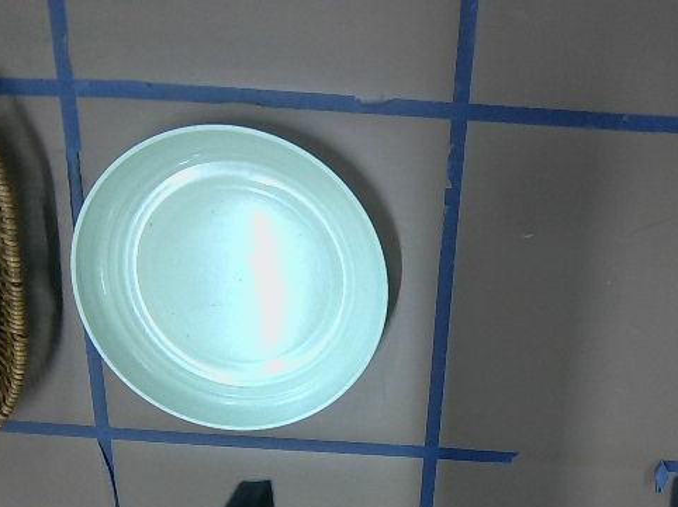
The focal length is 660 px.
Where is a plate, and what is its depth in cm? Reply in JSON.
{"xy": [229, 274], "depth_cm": 42.4}
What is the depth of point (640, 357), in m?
0.448
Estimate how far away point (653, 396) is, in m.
0.459
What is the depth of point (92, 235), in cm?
40.3
